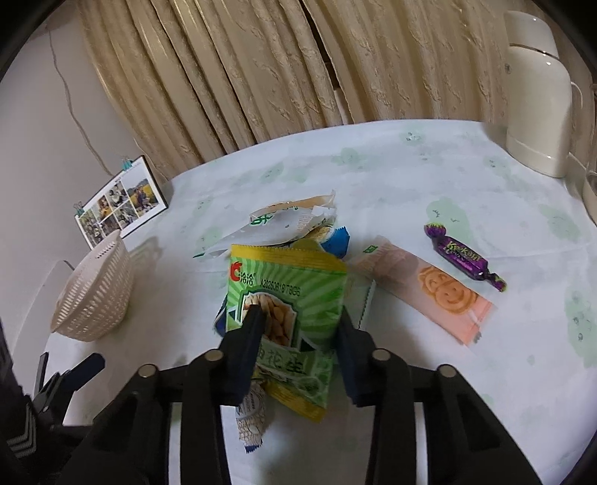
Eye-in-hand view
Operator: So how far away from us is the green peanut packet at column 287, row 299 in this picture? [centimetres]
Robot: 10.8 centimeters
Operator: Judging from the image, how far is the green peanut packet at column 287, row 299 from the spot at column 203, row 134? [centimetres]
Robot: 99.0 centimeters
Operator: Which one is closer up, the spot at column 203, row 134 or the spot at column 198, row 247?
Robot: the spot at column 198, row 247
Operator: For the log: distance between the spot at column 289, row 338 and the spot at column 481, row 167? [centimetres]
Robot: 31.0 centimeters
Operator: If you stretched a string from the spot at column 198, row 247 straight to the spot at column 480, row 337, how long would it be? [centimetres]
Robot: 31.3 centimeters
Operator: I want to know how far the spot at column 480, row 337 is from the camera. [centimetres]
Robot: 10.4 centimeters
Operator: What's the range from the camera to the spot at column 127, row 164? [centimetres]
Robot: 39.4 centimeters
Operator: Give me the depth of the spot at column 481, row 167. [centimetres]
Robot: 21.4 centimeters
